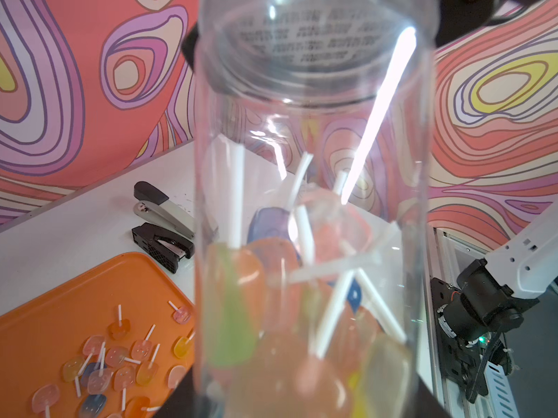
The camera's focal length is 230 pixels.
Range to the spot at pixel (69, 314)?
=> About 32.4cm.
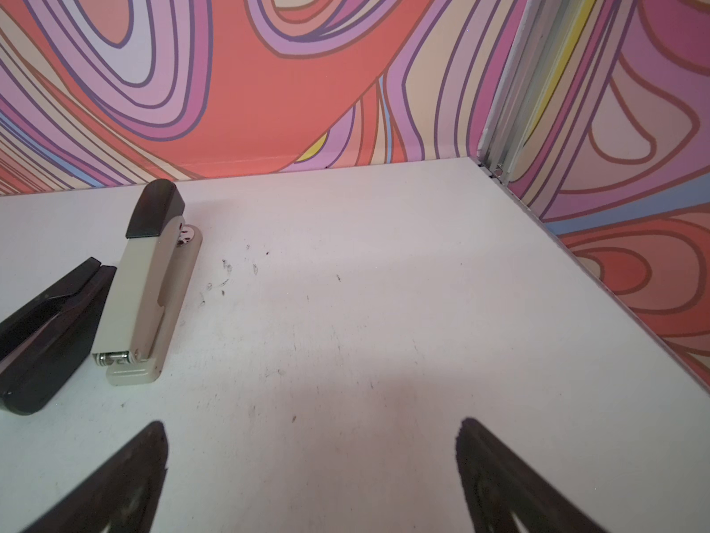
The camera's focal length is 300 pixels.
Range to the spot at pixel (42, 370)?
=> About 15.9cm.
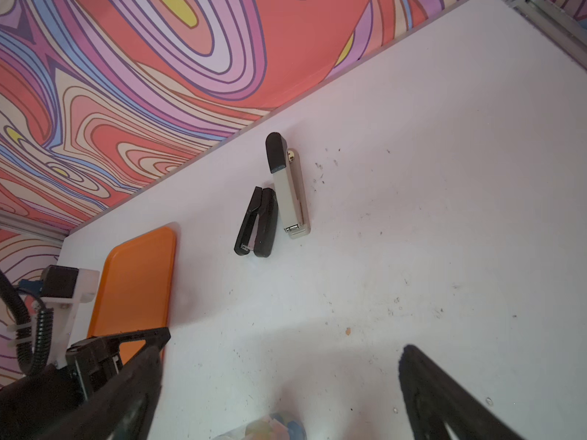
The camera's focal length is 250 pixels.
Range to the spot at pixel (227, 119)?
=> About 53.3cm.
